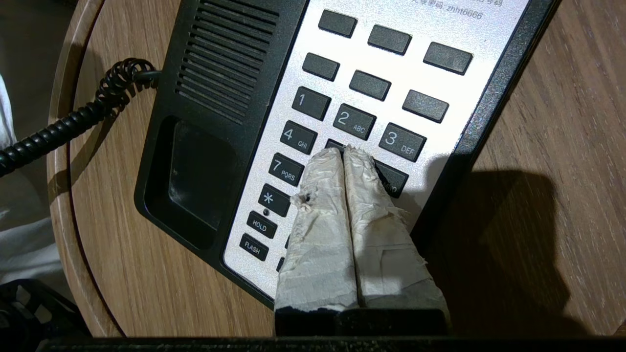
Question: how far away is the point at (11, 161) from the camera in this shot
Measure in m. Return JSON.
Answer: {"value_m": 0.225}

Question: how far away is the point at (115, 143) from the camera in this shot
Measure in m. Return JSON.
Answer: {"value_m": 0.218}

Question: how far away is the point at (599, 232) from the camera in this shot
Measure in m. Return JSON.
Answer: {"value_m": 0.126}

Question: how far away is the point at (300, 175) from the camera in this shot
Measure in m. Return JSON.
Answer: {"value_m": 0.136}

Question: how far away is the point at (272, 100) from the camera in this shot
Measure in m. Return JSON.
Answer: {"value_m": 0.138}

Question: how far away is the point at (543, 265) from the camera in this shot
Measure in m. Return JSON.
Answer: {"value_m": 0.134}

